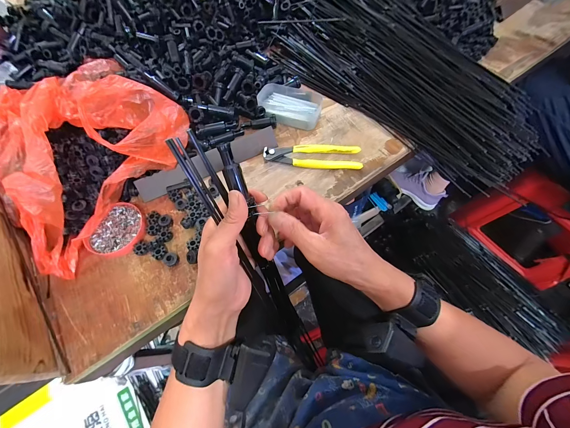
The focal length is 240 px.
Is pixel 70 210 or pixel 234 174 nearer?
pixel 234 174

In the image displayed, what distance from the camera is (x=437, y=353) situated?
26.6cm

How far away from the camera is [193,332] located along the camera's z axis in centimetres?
23.2

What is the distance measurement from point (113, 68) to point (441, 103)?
56.9 cm

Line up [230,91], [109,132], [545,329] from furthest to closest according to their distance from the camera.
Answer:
[545,329], [230,91], [109,132]

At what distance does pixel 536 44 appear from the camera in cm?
61.6

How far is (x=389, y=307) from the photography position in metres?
0.256

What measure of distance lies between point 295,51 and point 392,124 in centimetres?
29.3

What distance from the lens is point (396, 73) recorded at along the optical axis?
0.482 m

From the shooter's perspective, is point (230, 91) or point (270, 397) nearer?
point (270, 397)

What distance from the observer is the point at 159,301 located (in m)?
0.321

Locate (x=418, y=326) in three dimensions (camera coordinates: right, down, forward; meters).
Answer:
(0.141, 0.119, 0.258)

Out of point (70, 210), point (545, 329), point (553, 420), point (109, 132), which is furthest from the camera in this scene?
point (545, 329)

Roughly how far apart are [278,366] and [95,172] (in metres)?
0.413

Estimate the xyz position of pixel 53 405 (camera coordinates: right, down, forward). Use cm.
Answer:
(-86.7, 72.0, 91.8)

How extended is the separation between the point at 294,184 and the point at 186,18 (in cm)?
45.2

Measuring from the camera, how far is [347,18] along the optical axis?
53.8cm

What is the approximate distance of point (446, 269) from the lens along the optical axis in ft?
2.914

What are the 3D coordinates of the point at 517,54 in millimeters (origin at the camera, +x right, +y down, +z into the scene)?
(561, -386, 591)

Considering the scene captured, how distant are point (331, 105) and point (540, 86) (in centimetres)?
62.0

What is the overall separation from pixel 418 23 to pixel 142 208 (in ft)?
2.163

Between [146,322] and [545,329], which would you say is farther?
[545,329]

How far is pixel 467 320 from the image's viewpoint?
27.3 cm
